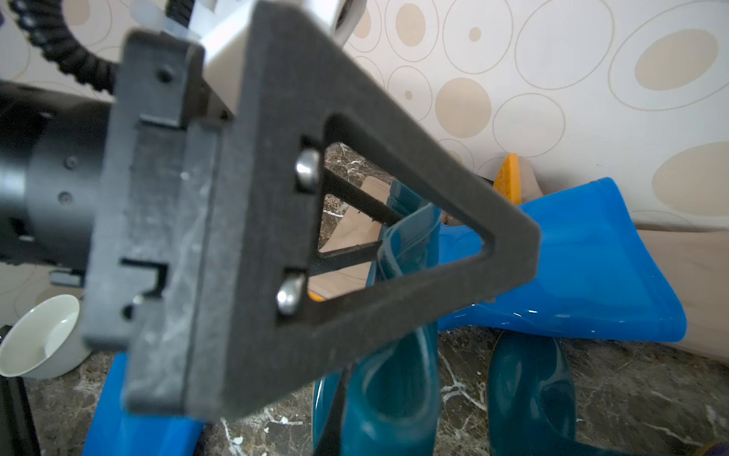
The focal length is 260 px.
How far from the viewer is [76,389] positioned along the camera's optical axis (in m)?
0.372

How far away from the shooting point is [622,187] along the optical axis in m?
0.386

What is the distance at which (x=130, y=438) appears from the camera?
27.3 centimetres

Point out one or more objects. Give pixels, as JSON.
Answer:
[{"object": "white bowl", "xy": [43, 336]}]

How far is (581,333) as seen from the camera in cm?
26.6

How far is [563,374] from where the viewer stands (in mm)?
271

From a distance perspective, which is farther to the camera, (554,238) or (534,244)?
(554,238)

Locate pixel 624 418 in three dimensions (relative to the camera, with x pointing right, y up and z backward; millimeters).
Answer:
(285, -196, -277)

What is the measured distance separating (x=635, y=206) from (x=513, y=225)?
0.497 meters

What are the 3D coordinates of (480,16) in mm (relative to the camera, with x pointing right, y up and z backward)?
(167, 279, -362)

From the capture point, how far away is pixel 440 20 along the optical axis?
397 mm

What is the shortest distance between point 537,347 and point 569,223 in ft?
0.457

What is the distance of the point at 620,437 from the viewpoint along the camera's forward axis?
26.9 centimetres

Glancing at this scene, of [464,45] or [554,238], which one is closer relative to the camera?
[554,238]

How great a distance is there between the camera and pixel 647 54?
289 millimetres

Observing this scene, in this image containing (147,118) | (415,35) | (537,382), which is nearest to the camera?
(147,118)

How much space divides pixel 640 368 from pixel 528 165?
0.271m

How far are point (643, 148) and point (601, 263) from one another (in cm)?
19.5
